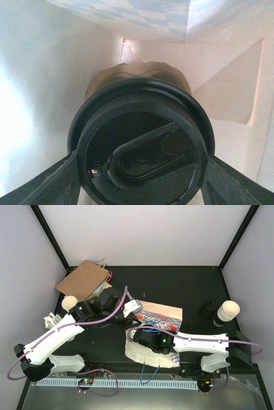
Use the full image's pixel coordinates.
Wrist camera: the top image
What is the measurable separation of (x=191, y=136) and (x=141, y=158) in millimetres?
28

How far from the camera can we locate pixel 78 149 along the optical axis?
0.272ft

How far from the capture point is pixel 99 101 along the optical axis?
9.1 centimetres

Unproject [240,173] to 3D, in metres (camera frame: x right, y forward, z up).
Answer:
(0.040, 0.064, -0.027)

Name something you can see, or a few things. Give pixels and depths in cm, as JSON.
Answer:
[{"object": "coffee cup", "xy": [143, 85], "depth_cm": 8.9}, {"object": "black lid", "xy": [141, 145], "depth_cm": 8.5}]

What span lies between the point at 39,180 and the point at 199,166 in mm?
73

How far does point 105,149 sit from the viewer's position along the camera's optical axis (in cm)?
8.5

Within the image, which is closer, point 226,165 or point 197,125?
point 226,165

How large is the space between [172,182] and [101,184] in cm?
3.7

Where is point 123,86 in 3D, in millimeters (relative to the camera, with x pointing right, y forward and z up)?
(-6, 89, 9)

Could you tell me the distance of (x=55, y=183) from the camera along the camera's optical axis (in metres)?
0.065

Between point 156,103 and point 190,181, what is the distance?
45mm

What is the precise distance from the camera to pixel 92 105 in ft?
0.300

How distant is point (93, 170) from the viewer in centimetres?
8.6

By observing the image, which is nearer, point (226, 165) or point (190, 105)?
point (226, 165)

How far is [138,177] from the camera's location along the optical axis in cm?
8.8

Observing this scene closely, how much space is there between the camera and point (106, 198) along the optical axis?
8.9 cm
